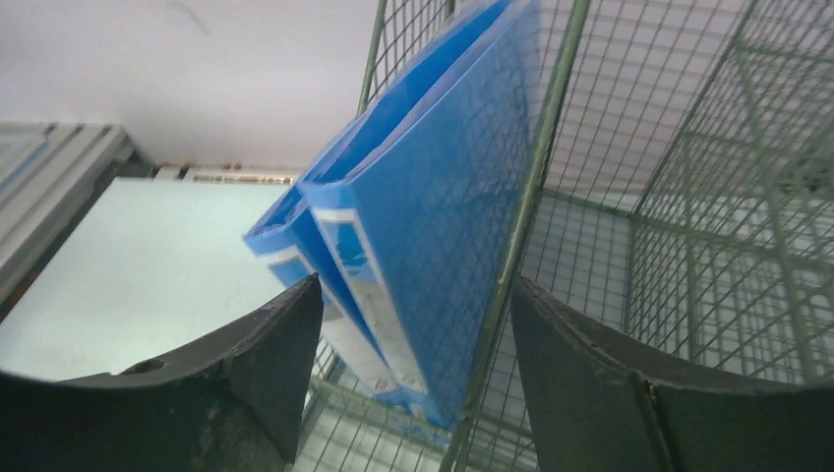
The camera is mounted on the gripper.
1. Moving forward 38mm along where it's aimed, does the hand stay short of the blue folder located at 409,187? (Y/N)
N
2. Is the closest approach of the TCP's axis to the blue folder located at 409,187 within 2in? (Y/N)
Y
